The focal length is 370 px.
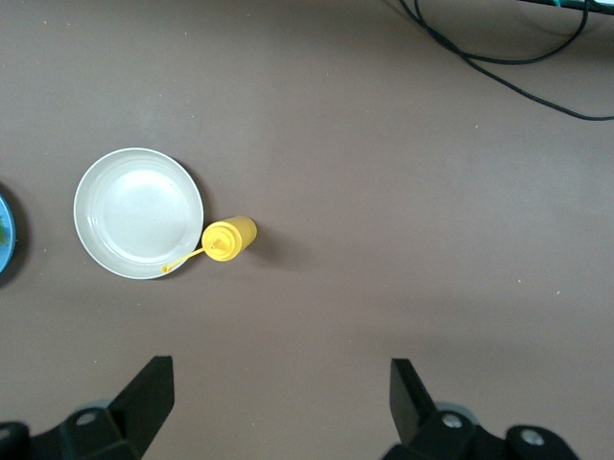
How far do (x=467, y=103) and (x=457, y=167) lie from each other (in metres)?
0.10

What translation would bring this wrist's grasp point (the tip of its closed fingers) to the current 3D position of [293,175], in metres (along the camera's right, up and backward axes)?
(-0.014, 0.146, -0.408)

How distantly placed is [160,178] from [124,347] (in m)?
0.28

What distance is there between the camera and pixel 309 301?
0.59 metres

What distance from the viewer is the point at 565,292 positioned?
583mm

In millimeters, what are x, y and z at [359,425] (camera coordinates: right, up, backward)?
(82, -319, -608)

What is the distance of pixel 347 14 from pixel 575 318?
59.2 cm

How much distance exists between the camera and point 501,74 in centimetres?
55.5

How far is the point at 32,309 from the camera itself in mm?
600

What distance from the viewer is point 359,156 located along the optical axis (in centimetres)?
56.8

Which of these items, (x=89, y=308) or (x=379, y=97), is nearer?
(x=379, y=97)

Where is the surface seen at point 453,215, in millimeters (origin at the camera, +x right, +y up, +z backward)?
(223, 26, -574)

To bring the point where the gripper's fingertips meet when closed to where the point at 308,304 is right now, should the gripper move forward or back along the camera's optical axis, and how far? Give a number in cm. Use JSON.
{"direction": "forward", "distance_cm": 42.7}

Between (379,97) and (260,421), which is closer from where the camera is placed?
(379,97)

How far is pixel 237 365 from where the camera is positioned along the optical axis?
60.3 centimetres

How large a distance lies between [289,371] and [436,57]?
0.54 metres

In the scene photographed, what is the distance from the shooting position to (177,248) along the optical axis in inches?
22.68

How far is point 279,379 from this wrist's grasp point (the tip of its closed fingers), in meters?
0.48

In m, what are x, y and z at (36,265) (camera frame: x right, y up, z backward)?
(-0.440, -0.055, -0.594)

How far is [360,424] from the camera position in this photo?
608 millimetres

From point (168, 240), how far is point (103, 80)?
26.5cm

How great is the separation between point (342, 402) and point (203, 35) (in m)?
0.62

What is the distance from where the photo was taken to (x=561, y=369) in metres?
0.59

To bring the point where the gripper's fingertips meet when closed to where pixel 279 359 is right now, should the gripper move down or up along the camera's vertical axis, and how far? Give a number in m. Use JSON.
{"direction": "down", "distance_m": 0.148}
